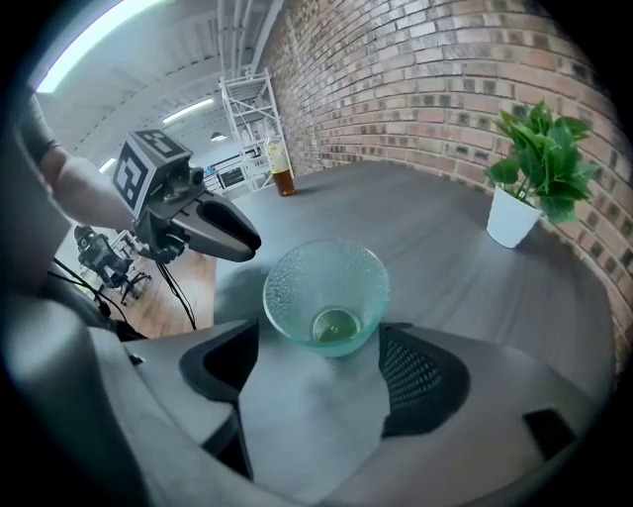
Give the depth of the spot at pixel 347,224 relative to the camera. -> Its depth is about 30.0 centimetres.
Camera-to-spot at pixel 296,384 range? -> Estimated at 11.4 centimetres.
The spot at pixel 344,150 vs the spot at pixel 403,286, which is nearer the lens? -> The spot at pixel 403,286 is closer to the camera.
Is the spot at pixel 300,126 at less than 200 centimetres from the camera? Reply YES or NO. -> YES.
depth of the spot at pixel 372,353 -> It's roughly 12.6 centimetres from the lens.
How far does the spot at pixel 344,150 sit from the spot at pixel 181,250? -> Somewhere around 108.7 centimetres.
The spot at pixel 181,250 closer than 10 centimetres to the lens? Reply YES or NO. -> NO.
